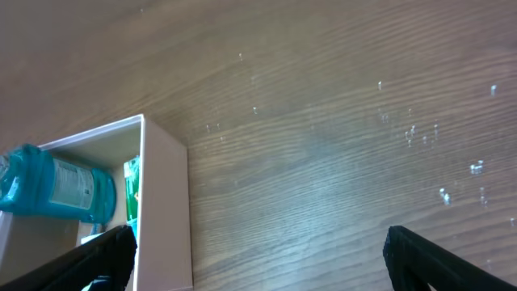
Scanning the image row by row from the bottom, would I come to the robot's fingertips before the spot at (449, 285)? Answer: No
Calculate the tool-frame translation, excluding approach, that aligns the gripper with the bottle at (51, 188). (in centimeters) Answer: Left: 23.9 centimeters, down: 10.1 centimeters
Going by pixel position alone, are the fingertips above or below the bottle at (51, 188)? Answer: Below
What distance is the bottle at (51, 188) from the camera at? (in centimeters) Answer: 30.1 centimeters
